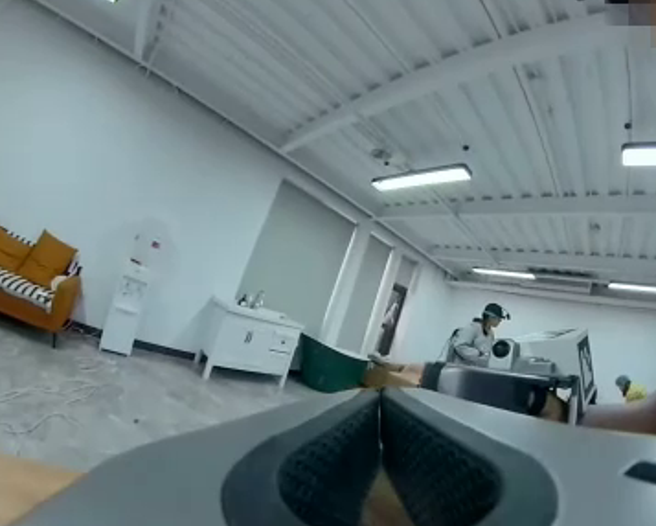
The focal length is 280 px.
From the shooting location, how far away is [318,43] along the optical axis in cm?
183.9

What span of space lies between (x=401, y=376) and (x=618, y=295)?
3.869m

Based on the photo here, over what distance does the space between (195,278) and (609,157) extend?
4351 millimetres

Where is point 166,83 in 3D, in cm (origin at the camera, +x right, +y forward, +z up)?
(-188.8, 265.5, 196.8)

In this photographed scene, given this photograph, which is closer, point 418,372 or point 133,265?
point 133,265

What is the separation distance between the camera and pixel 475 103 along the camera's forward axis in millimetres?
1829

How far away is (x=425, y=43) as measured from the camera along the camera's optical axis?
1.502 m

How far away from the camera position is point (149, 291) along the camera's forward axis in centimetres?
284.3

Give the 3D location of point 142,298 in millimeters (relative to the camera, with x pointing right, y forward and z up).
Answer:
(-1827, 2547, -351)

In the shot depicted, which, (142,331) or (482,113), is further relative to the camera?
(142,331)

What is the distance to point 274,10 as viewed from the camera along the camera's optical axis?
1638 millimetres

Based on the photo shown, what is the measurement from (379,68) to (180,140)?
7.475ft

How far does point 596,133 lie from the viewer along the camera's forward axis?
56.62 inches

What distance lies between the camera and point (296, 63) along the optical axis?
212.4 cm

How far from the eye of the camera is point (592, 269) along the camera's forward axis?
3.026 metres

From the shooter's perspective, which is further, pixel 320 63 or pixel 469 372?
pixel 320 63

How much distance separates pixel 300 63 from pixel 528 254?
168.58 inches

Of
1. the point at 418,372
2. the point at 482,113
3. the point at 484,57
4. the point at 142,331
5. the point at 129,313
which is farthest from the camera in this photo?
the point at 418,372

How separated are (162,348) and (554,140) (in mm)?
4427

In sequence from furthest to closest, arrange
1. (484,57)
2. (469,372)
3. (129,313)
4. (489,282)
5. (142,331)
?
1. (489,282)
2. (142,331)
3. (129,313)
4. (484,57)
5. (469,372)

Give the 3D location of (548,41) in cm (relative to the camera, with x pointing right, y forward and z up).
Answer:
(113.7, 94.8, 122.0)

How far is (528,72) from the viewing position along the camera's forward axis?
4.386ft

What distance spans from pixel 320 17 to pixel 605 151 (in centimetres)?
253.3
